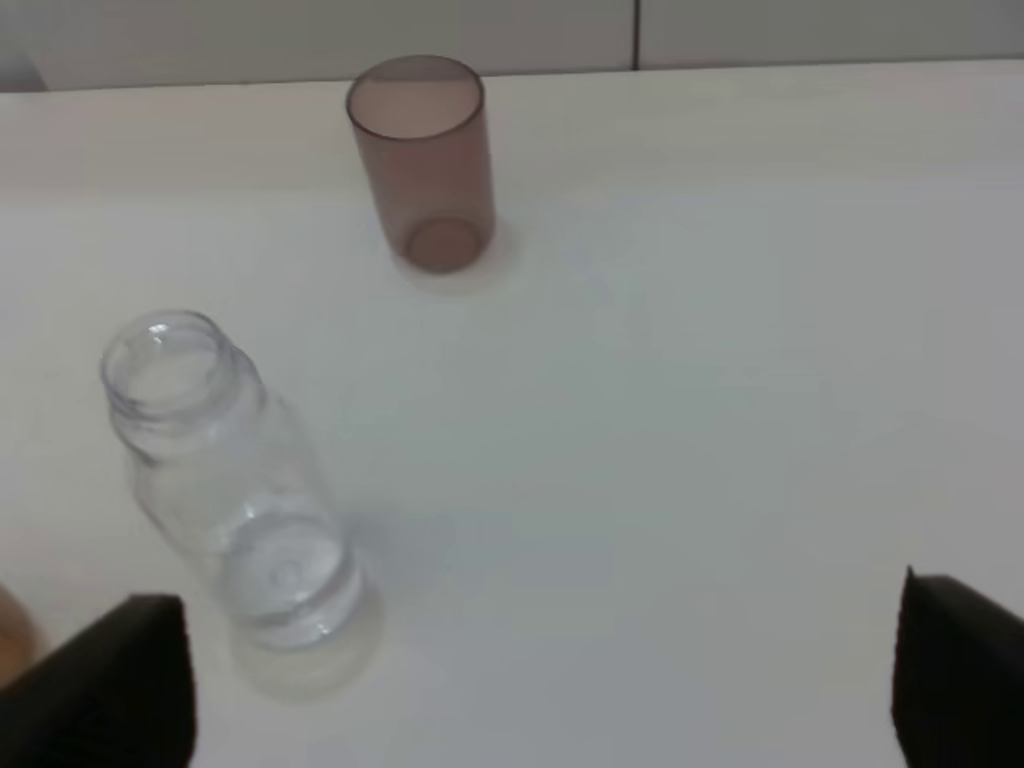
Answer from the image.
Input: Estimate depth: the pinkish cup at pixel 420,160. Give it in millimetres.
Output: 496
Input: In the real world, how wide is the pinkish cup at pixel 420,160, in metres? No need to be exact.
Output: 0.07
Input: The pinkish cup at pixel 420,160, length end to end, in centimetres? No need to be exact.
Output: 12
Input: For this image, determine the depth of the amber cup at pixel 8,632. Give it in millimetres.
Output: 413
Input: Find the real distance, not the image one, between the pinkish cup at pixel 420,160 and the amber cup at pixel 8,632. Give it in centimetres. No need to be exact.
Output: 29
